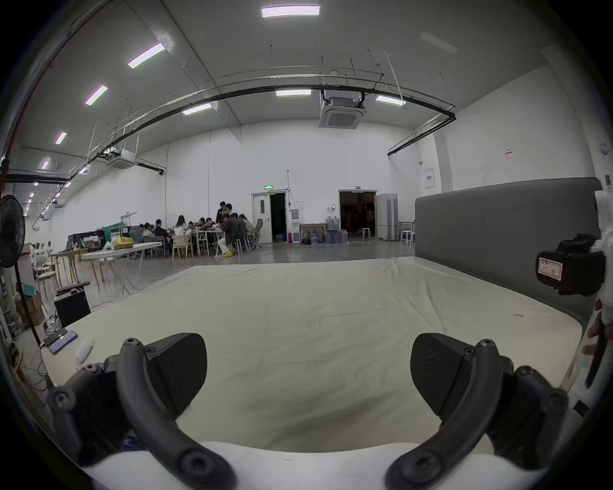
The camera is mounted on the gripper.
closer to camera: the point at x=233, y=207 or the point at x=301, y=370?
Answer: the point at x=301, y=370
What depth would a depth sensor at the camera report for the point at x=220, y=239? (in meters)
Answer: approximately 4.86 metres
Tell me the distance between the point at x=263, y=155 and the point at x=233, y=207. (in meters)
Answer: approximately 2.47 metres
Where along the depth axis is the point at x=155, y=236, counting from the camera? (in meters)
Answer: approximately 4.48 metres
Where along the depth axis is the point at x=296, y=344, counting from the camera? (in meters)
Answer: approximately 0.46 metres
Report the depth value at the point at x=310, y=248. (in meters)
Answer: approximately 5.83 metres
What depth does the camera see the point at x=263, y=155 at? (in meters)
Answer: approximately 6.75 metres
